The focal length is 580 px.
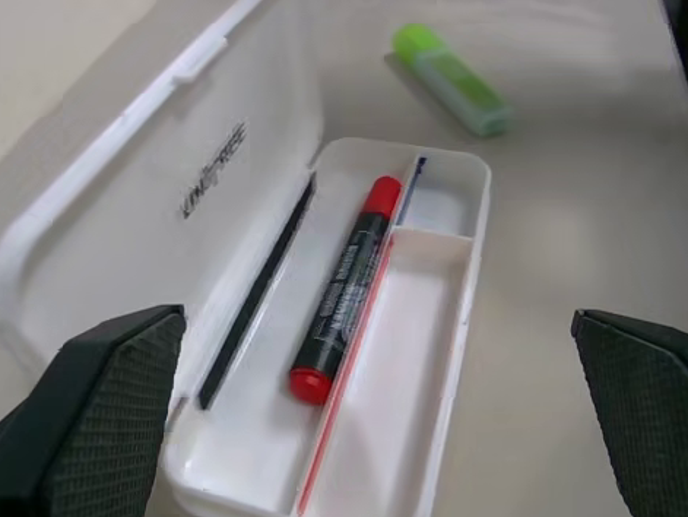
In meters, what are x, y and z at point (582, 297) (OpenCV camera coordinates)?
(0.095, 0.016, 0.229)

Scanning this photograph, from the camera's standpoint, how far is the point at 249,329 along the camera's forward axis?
0.22 metres

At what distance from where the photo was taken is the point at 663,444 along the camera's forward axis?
0.07 metres

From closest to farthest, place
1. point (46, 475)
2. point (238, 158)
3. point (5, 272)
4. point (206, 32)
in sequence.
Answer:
1. point (46, 475)
2. point (5, 272)
3. point (206, 32)
4. point (238, 158)

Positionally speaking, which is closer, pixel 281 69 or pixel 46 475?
pixel 46 475

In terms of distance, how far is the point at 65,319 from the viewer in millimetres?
132

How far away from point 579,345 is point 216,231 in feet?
0.48

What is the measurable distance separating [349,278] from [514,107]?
6.73 inches

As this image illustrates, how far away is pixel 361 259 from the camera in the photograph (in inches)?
8.98

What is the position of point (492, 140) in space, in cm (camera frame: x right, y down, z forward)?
(7.8, -6.2, 30.6)

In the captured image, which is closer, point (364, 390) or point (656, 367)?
point (656, 367)

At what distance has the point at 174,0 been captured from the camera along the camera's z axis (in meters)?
0.45

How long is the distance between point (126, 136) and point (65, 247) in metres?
0.03

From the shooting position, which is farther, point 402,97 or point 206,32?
point 402,97

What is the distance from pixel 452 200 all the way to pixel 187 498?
0.565 ft

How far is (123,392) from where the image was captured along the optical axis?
7.3cm

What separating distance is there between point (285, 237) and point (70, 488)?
0.647 feet

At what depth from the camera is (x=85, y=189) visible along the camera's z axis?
0.13 meters

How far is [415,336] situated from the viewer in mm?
219

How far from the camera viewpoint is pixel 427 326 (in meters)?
0.22

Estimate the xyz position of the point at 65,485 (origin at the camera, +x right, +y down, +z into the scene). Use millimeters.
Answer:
(-29, 24, 59)

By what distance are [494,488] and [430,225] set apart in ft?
0.40

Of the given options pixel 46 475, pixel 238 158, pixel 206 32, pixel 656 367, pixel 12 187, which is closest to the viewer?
pixel 46 475
